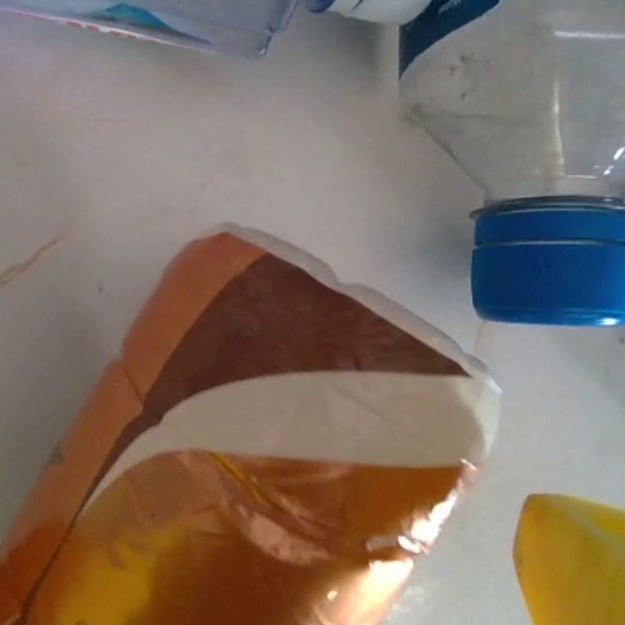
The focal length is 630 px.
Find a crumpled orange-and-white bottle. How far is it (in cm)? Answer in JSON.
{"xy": [270, 458], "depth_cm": 7.9}
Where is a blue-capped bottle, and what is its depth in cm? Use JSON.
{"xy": [575, 89], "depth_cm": 11.6}
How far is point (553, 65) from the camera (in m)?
0.115
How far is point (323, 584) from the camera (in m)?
0.080
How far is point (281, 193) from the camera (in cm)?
14.2
